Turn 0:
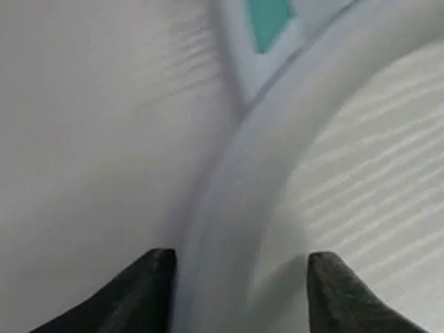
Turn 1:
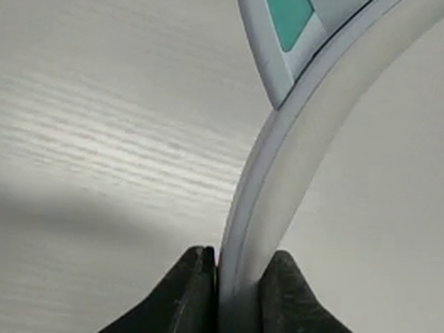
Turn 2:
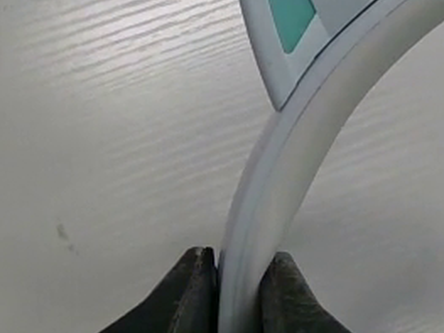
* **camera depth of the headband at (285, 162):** 12.6 cm
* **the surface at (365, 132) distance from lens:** 29.6 cm
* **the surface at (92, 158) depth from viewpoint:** 27.3 cm
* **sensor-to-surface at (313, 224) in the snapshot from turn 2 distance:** 28.7 cm
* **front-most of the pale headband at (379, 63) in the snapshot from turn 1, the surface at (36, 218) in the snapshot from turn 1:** the pale headband at (379, 63) in the snapshot from turn 1
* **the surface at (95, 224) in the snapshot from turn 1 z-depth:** 30.9 cm
